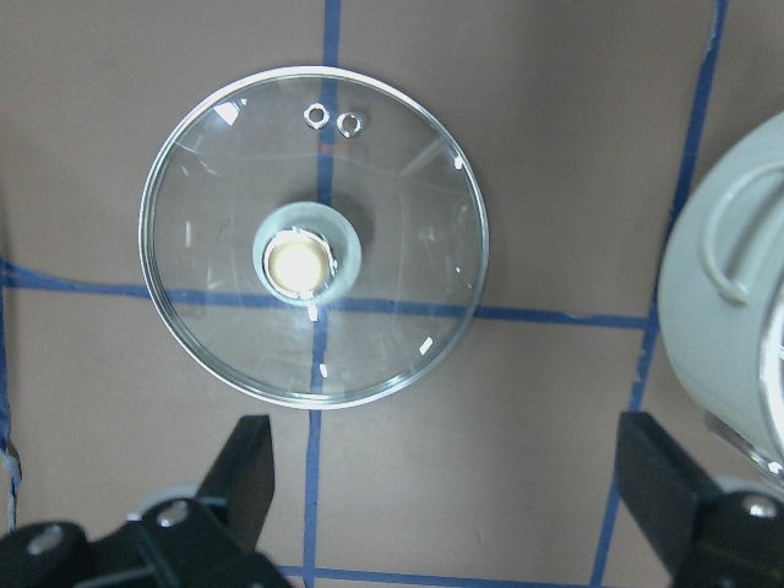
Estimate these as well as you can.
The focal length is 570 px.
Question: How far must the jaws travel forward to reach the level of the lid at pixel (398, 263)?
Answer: 24.2 centimetres

